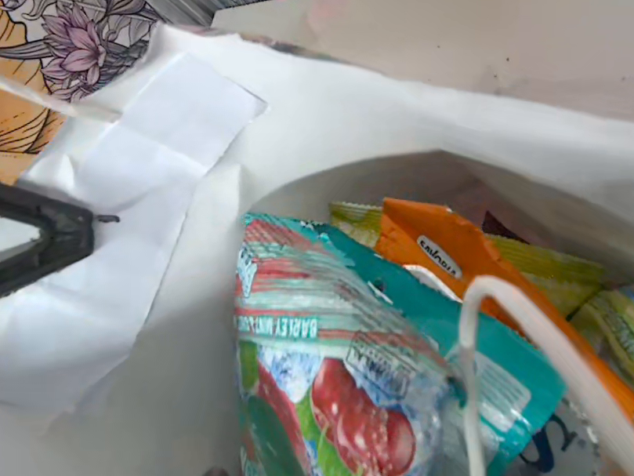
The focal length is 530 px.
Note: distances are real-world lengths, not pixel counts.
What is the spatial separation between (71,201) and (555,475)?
0.177 meters

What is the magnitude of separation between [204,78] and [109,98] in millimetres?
33

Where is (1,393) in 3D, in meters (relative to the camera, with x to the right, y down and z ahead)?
(-0.108, 0.049, 0.200)

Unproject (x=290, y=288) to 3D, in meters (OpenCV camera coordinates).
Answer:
(-0.008, 0.015, 0.185)

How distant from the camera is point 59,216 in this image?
0.190 meters

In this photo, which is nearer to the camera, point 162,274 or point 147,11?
point 162,274

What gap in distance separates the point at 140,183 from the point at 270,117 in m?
0.053

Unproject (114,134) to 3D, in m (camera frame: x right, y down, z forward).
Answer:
(-0.069, -0.034, 0.188)

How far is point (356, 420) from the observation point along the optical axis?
0.475ft

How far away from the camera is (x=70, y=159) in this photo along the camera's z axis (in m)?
0.188

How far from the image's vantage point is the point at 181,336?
9.17 inches

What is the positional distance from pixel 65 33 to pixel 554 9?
47.4 cm

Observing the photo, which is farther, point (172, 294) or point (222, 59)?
point (172, 294)

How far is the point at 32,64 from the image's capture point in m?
0.534

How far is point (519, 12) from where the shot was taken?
1.285 feet

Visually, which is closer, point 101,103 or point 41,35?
point 101,103

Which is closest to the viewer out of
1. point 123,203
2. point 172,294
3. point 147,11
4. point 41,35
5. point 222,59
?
point 222,59

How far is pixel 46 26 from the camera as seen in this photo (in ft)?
1.766

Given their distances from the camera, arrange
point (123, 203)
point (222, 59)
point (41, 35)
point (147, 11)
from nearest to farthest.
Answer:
point (222, 59) → point (123, 203) → point (41, 35) → point (147, 11)

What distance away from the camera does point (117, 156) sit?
0.193 meters

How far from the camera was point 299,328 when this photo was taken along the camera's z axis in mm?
172

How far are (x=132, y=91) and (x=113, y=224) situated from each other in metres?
0.047
